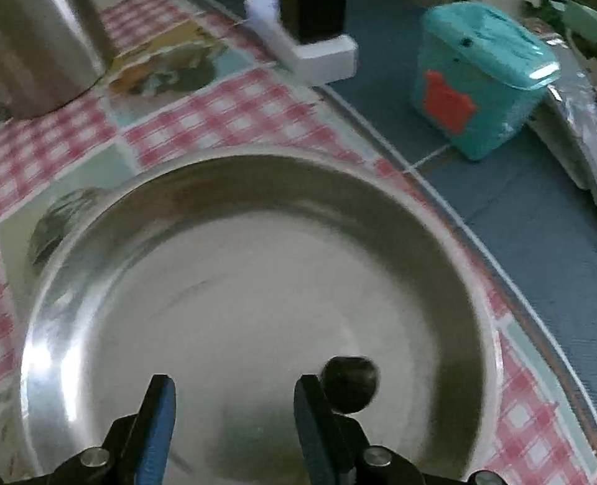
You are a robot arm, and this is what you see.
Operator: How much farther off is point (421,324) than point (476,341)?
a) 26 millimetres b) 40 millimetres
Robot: a
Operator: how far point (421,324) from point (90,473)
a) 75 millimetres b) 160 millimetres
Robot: b
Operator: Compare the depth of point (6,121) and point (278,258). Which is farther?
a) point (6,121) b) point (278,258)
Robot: a
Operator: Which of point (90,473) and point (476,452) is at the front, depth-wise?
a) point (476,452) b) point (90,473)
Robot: b
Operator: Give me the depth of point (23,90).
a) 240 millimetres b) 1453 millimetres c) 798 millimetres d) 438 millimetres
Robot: a
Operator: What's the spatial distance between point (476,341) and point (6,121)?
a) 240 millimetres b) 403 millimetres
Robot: b
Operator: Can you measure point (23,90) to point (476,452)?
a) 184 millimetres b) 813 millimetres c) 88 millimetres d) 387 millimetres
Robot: d
